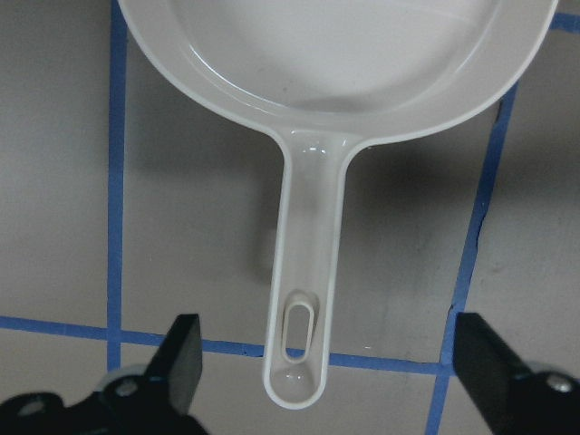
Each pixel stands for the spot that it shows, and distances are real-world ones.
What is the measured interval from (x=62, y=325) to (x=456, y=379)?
0.285 meters

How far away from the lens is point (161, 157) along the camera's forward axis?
270 millimetres

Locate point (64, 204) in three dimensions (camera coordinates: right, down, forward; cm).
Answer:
(-15.3, -0.8, 27.7)

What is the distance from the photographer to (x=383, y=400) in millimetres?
313

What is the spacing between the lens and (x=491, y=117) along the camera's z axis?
10.39 inches

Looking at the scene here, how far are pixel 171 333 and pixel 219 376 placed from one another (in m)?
0.199

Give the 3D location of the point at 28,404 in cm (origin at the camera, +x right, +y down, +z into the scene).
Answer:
(-5.7, 4.0, 8.9)

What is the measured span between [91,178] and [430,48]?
22.6 cm

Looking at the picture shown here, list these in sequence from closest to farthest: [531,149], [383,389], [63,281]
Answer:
[531,149], [63,281], [383,389]

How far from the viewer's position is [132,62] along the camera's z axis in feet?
0.840

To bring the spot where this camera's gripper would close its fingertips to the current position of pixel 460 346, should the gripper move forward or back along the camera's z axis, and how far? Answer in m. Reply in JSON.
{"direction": "back", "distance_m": 0.021}

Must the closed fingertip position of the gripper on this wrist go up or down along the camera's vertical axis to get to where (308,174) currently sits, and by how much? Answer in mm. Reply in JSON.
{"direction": "up", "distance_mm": 60}

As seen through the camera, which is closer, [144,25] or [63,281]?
[144,25]

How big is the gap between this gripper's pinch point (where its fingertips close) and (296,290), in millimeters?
55

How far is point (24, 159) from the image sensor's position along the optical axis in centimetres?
27.0

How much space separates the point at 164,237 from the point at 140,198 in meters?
0.030

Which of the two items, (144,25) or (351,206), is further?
(351,206)

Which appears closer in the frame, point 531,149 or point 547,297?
point 531,149

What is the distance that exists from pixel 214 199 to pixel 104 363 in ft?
0.485

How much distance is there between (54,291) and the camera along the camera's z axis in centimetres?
29.2

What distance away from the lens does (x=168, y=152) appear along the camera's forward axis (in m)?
0.269

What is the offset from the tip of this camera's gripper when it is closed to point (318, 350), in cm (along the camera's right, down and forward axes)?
(-0.1, 2.6, 4.7)

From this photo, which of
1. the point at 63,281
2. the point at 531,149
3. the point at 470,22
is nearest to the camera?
the point at 470,22

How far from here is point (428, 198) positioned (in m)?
0.276

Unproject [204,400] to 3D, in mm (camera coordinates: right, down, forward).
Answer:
(-69, 136, 312)

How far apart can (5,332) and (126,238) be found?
116mm

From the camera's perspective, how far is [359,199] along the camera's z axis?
27.6 cm
